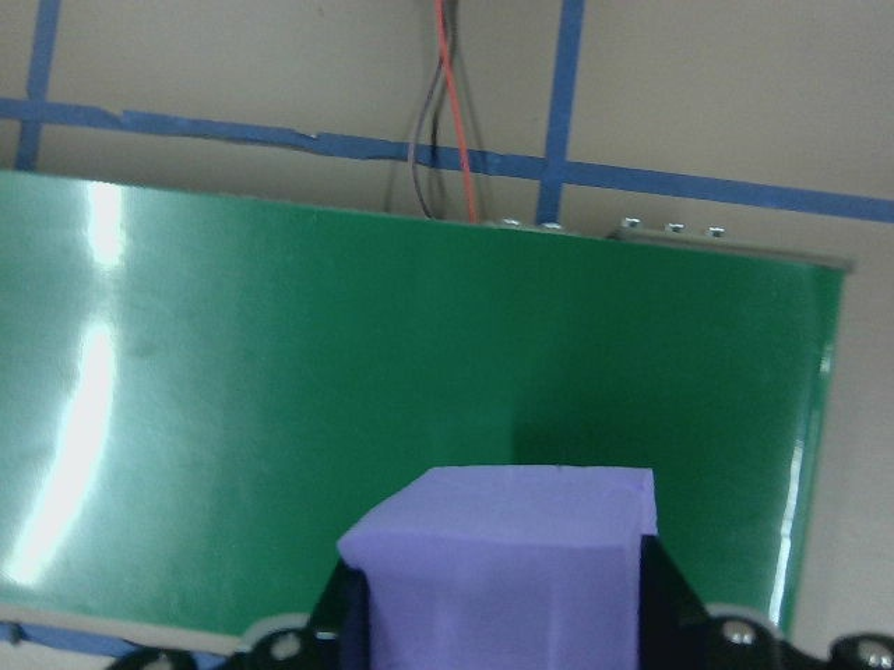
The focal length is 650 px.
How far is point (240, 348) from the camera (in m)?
0.221
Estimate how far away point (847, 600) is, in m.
0.288
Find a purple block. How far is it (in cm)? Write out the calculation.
Position in the image: (500, 566)
Edge pixels: (354, 568), (639, 568)
Size in the image = 639 − 354 = 285 px
True size ≈ 5.8 cm
Depth = focal length × true size ÷ size in the image = 650 × 5.8 ÷ 285 = 13.2 cm
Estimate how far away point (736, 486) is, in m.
0.215
